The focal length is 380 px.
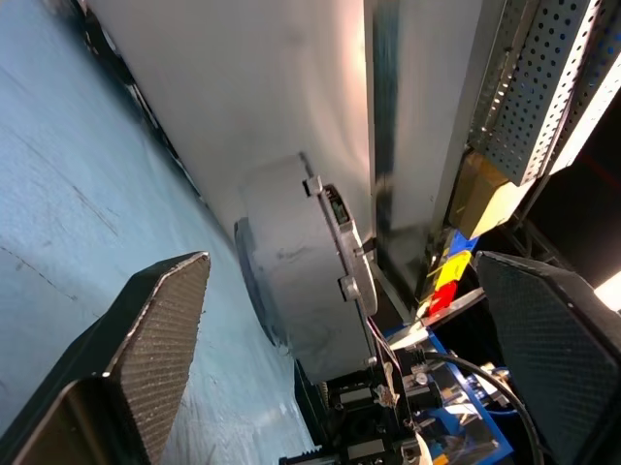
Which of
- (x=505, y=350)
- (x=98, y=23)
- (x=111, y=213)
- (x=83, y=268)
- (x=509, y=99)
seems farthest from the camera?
(x=509, y=99)

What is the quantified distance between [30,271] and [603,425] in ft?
0.625

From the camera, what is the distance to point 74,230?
0.686ft

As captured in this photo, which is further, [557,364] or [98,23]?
[98,23]

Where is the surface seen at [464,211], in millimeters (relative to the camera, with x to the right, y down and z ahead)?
(295, -48, 743)

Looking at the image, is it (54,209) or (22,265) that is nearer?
(22,265)

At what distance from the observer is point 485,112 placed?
1.966 ft

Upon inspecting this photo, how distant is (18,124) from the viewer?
205 millimetres

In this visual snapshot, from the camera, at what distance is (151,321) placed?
0.225 ft

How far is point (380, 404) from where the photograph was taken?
184 mm

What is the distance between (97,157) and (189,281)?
26.5 cm

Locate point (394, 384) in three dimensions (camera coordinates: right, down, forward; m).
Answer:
(0.041, 0.075, 0.193)

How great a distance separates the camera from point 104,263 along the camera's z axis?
0.224m

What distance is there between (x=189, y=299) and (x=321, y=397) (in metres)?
0.122

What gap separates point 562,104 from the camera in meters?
0.529

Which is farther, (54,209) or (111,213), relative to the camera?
(111,213)

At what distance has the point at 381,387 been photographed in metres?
0.185

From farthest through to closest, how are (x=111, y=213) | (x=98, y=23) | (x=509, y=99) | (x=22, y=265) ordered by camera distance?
(x=509, y=99)
(x=98, y=23)
(x=111, y=213)
(x=22, y=265)

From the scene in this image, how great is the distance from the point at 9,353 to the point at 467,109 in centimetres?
62.6

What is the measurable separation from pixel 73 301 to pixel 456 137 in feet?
2.031

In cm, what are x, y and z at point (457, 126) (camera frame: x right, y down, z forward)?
(23.9, -18.1, 62.8)

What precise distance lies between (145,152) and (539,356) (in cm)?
49.3

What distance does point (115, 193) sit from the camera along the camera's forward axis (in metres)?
0.303
